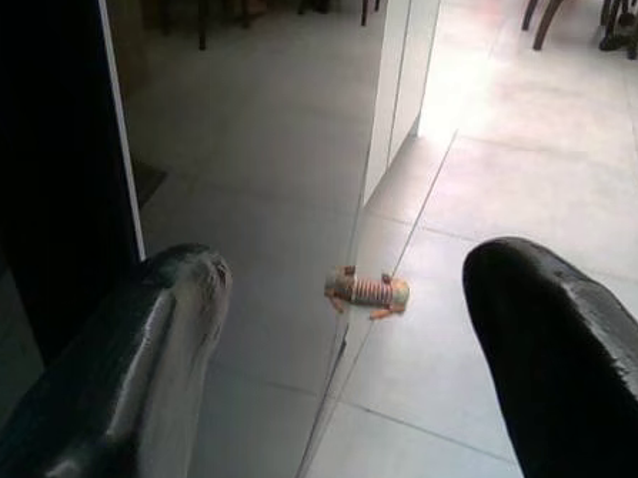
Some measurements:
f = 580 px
So how far away from us is the spot at pixel (207, 304) in this picture?
Answer: 3.6in.
How far away does the spot at pixel (363, 353) sit from the point where this was shot?
Answer: 42.9in.
what is distance of the spot at pixel (348, 324) to the camera
Answer: 44.7in.
what is the distance from camera to the spot at pixel (491, 337) minus the distance to the spot at pixel (635, 381)
Answer: 1.3in.
is the spot at pixel (114, 330) closer than 2.1in to the camera
Answer: No.
The spot at pixel (187, 250) — depth?
Answer: 3.8in.
